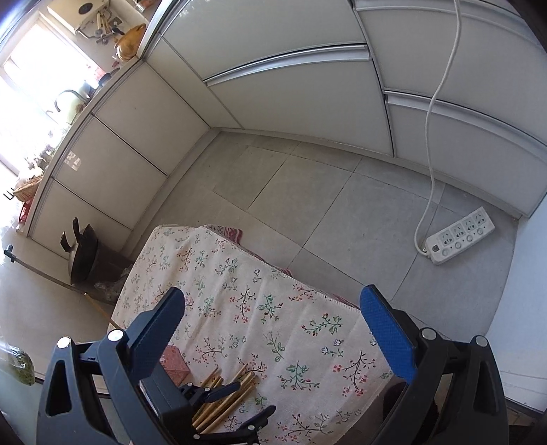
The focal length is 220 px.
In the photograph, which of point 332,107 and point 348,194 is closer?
point 332,107

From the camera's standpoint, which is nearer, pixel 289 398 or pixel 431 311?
pixel 289 398

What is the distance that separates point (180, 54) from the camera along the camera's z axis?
0.627 m

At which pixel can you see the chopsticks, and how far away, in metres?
(230, 401), 0.249 metres

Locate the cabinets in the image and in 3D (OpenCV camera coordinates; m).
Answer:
(294, 83), at (0.058, -0.386, 0.514)

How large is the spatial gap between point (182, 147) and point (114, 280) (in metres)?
0.876

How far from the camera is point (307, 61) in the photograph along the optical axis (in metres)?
0.409

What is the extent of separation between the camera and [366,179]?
63.7 centimetres

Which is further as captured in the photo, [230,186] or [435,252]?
[230,186]

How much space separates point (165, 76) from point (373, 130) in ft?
3.584

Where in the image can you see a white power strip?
[460, 234]

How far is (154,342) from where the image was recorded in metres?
0.070

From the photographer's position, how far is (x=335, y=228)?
0.615 meters

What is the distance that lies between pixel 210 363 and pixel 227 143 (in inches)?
45.32

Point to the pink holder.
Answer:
[173, 363]

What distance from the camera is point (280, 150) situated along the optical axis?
91.9 cm

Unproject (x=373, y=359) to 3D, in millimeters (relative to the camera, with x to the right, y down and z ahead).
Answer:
(120, 162, 202)

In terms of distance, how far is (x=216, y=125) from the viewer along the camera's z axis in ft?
3.831

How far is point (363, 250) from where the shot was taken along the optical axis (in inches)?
21.27

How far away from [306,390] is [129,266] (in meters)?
1.148

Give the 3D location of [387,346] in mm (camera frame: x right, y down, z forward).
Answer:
(51, 55, 76)

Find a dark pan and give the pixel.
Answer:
[83,252]
